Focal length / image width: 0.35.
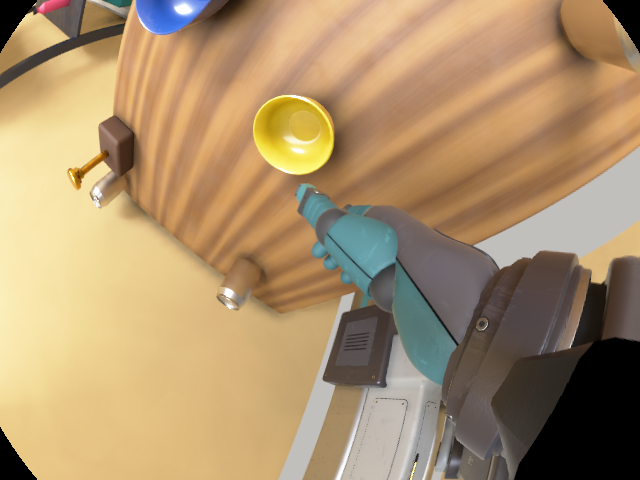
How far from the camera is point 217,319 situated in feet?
1.57

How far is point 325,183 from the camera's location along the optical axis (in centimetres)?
25.0

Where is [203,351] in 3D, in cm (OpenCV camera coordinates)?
(-26.8, 25.7, 42.2)

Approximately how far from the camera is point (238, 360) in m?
0.46

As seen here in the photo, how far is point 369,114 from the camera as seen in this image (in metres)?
0.18

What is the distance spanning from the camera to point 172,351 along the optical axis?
1.233ft

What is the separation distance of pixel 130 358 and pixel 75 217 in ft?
1.19

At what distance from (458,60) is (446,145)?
3.26 inches

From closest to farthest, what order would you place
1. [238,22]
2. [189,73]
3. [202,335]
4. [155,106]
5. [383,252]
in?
[383,252] < [238,22] < [189,73] < [155,106] < [202,335]

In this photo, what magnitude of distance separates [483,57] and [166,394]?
70.7 cm

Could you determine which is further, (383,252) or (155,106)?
(155,106)

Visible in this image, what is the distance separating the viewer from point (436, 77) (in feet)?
0.44

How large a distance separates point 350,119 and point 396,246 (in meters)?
0.16

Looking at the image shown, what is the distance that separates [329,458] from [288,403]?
0.825ft

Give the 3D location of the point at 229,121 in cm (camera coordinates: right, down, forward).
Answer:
(-10.6, -13.9, 22.2)

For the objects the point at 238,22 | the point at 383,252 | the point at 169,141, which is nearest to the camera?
the point at 383,252

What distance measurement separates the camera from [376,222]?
96 millimetres

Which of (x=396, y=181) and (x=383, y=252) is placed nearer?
(x=383, y=252)

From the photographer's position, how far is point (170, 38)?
0.14 meters

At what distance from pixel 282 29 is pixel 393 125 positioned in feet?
0.46

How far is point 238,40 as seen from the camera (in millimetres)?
148

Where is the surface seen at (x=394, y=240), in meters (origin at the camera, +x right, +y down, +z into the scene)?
(0.030, 0.000, 0.086)
